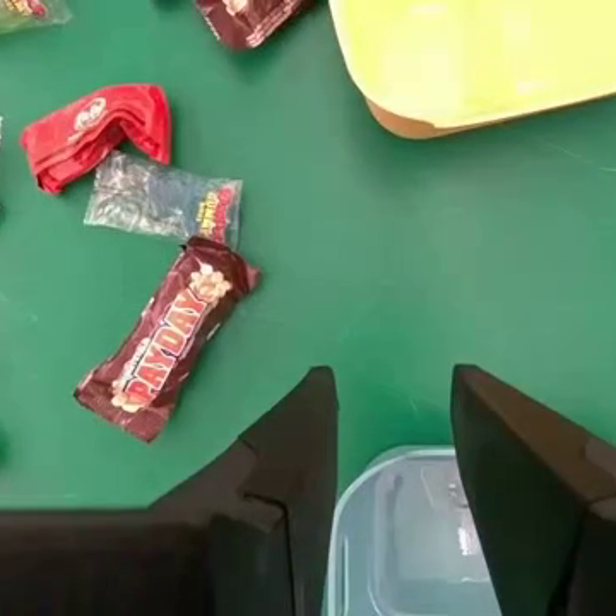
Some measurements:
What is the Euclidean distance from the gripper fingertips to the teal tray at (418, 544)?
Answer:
About 17.3 cm.
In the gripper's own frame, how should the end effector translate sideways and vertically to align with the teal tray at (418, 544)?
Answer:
Right 2.7 cm, down 13.6 cm.
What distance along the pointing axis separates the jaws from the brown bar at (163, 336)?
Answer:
About 12.8 cm.
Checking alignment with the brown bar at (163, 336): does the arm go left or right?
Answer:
Left.
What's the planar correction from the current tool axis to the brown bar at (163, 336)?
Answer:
Left 8.6 cm, down 4.2 cm.
